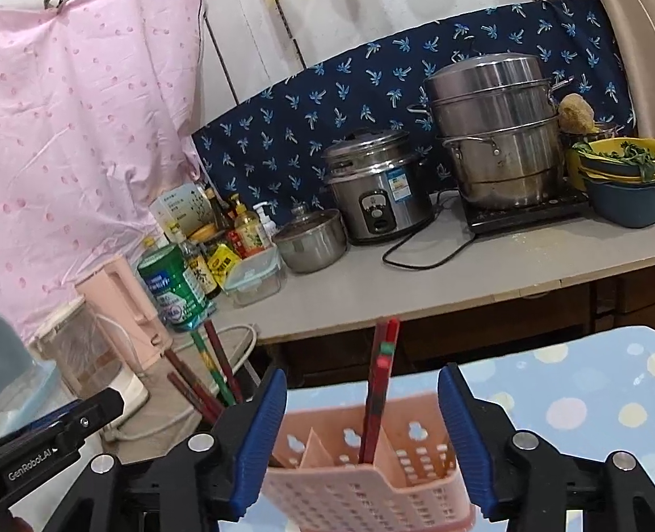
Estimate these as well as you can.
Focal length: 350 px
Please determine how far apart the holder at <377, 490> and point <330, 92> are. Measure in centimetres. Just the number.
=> 102.9
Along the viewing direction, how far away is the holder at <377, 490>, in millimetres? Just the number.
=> 213
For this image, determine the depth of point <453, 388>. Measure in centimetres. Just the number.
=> 10.0
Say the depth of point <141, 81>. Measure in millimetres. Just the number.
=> 880
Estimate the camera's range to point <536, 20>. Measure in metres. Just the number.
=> 0.698
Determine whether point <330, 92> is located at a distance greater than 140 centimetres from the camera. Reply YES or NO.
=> NO.
